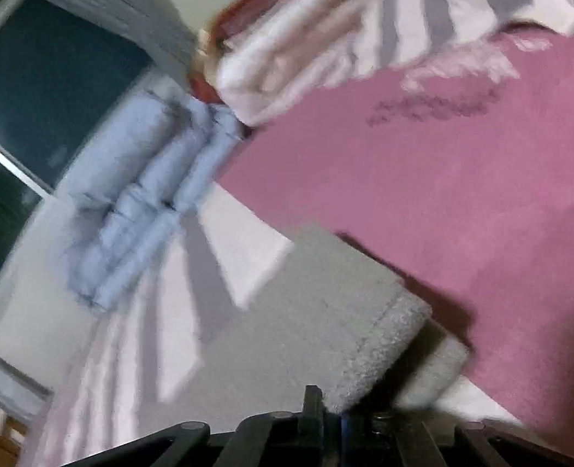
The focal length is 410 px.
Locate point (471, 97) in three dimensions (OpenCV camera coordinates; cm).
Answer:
(12.5, -10.0, 25.4)

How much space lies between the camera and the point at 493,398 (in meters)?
0.108

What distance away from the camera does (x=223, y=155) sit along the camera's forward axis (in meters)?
0.843

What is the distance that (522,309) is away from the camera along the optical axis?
0.120 metres

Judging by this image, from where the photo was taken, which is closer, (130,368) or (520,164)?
(520,164)

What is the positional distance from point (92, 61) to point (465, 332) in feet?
6.273

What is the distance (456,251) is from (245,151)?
2.101 ft

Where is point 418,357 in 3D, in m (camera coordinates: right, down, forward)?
(0.042, 0.039, 0.121)

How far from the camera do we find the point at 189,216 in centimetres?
77.0

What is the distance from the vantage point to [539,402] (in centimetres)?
9.4

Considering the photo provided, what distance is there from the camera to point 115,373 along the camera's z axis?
500 millimetres

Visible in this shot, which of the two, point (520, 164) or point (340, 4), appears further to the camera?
point (340, 4)

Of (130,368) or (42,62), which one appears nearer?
(130,368)

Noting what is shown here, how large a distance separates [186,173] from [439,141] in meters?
0.682

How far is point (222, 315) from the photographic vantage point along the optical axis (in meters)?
0.318

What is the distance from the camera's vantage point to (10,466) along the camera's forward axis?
1.542 m

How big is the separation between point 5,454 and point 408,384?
2.353 meters
